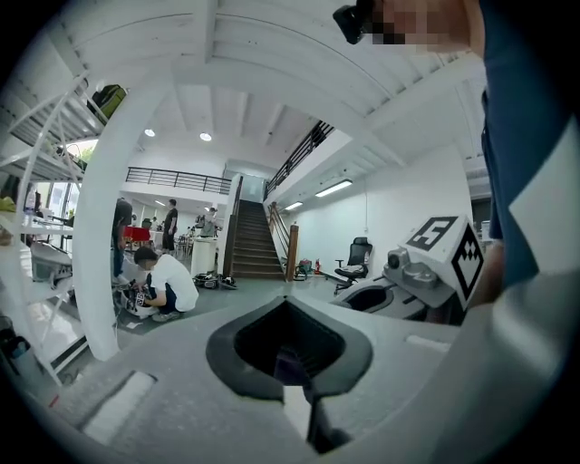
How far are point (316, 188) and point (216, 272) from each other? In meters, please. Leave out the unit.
3.477
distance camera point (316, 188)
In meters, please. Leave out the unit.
4.025
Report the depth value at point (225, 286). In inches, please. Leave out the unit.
80.6
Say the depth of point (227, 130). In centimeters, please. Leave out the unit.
518.1
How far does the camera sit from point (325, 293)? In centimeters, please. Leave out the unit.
241.5
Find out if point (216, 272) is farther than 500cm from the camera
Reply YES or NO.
NO.
